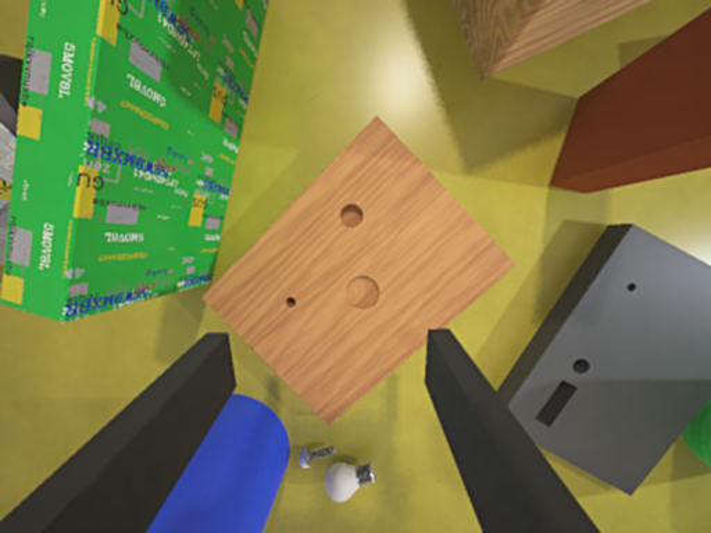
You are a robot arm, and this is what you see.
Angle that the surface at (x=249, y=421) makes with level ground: 89°
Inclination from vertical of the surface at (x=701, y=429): 8°
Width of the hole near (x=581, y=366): 1.0 centimetres
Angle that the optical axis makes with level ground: 83°
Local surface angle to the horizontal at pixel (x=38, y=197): 0°
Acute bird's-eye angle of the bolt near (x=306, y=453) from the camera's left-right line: 20°
